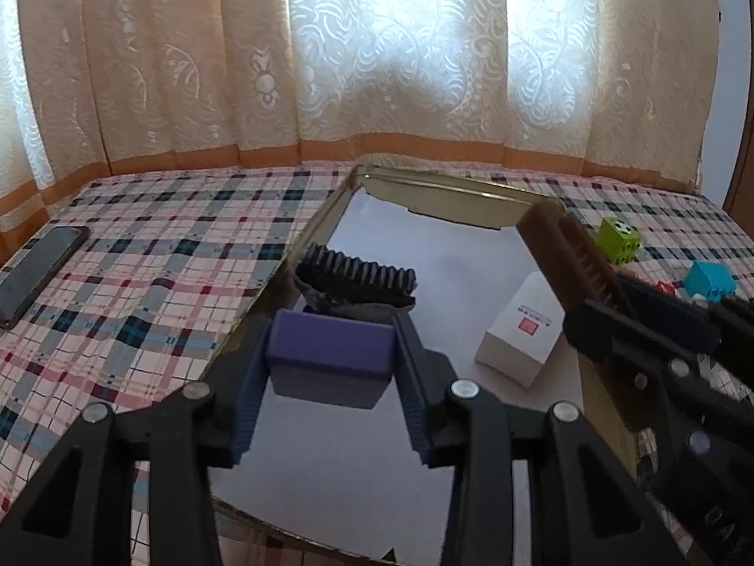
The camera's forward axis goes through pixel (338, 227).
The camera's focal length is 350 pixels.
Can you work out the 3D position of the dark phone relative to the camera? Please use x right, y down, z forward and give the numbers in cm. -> (-32.0, 2.8, 28.2)
